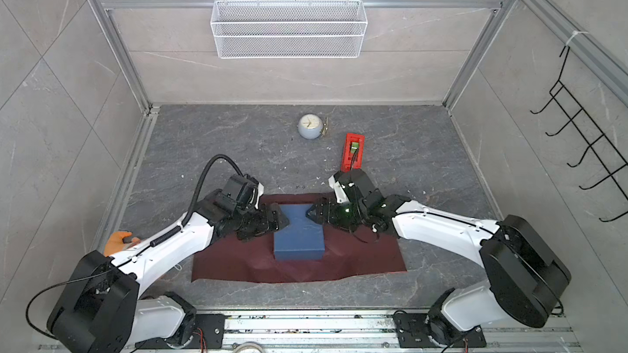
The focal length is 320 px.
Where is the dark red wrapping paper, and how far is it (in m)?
(317, 200), 0.799 m
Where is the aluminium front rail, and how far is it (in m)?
(291, 343), 0.742 m
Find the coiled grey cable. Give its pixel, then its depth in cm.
(236, 346), 72.6 cm
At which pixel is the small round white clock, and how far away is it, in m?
(310, 126), 1.110 m
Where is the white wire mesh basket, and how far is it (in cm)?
(235, 34), 95.2 cm
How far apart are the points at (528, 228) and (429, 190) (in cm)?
54.1
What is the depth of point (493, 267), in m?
0.450
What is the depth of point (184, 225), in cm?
55.9
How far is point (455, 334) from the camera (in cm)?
64.4
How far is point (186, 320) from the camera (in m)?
0.655
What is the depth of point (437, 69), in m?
1.147
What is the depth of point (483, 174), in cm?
108.9
